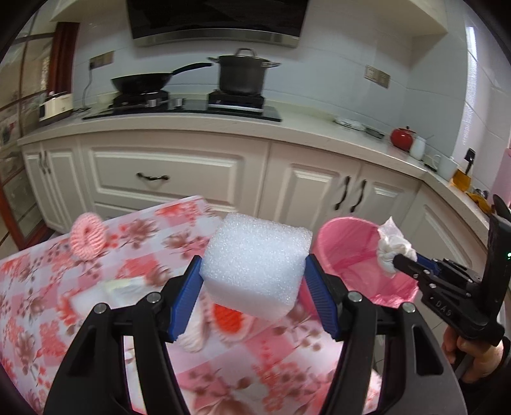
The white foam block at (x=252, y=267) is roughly 62 millimeters across.
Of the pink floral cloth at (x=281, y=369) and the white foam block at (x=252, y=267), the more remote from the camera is the pink floral cloth.
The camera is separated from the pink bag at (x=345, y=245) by 438 millimeters.
